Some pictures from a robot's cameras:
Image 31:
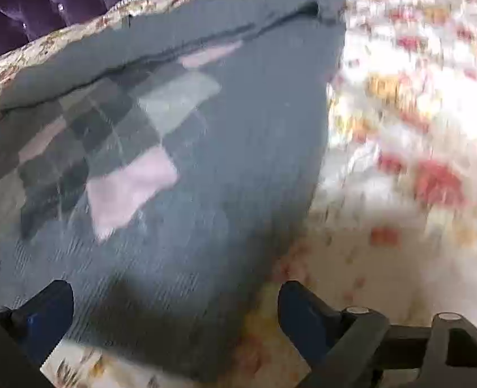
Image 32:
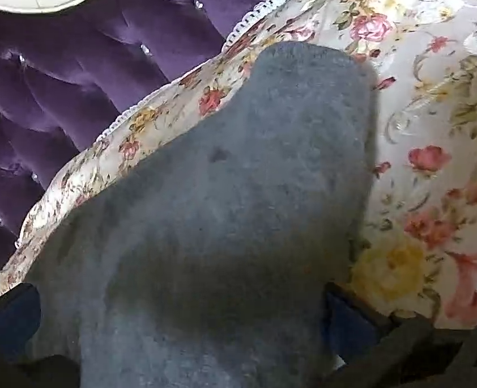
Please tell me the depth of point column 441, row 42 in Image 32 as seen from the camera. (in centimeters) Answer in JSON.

{"value_cm": 16.8}

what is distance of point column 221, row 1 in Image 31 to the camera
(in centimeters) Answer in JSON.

{"value_cm": 45.7}

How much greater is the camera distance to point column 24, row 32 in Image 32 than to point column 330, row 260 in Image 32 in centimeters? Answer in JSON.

{"value_cm": 32.2}

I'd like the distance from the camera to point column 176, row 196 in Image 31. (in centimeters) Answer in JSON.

{"value_cm": 22.1}

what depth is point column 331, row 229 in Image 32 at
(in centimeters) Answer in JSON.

{"value_cm": 14.9}

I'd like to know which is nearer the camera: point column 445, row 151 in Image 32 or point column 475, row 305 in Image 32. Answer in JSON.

{"value": "point column 475, row 305 in Image 32"}

